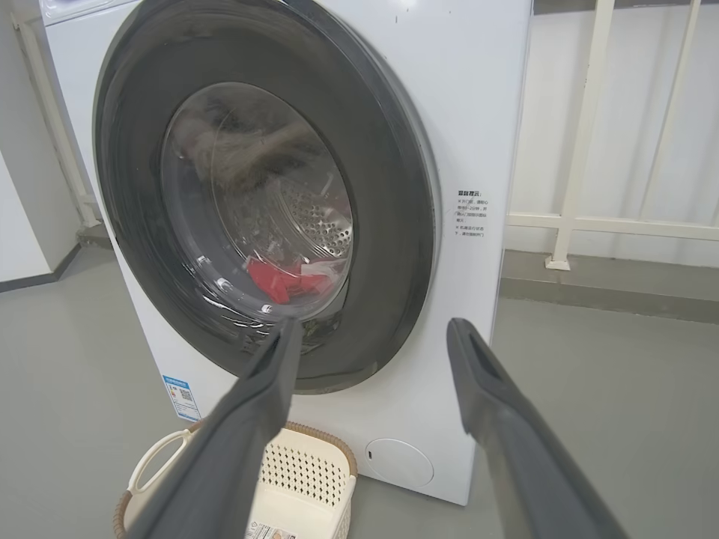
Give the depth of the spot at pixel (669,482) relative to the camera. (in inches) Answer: Approximately 19.9in.
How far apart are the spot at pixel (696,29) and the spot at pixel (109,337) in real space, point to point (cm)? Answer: Approximately 161.3cm.
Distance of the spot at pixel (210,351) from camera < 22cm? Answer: No.
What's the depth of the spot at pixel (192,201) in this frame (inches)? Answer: Approximately 20.1in.
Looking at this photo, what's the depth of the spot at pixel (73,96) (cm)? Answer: Approximately 45.6cm.
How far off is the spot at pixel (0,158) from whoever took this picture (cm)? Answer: Approximately 114.3cm.
